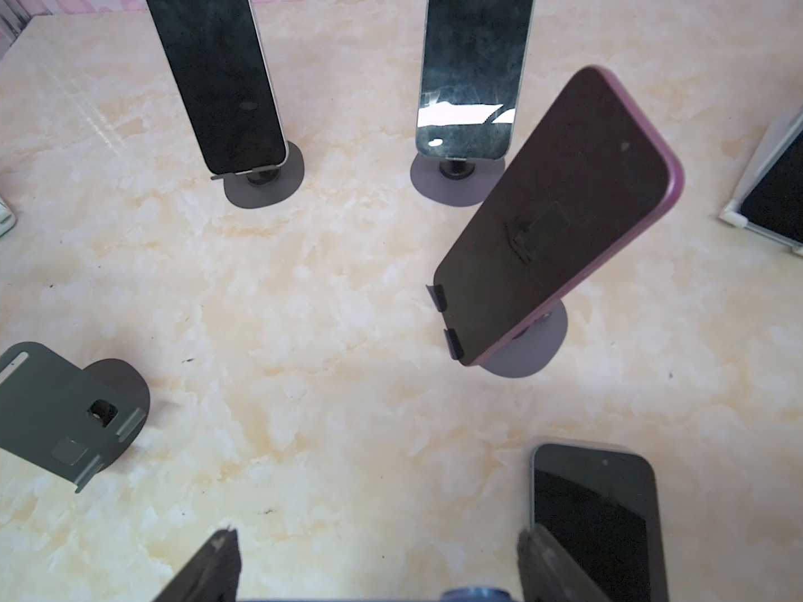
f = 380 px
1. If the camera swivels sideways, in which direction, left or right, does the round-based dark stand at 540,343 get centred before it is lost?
right
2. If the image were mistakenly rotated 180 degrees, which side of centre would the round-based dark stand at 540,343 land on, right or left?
left
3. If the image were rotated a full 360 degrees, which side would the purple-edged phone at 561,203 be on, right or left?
right
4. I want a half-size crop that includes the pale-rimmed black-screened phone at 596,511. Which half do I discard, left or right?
left
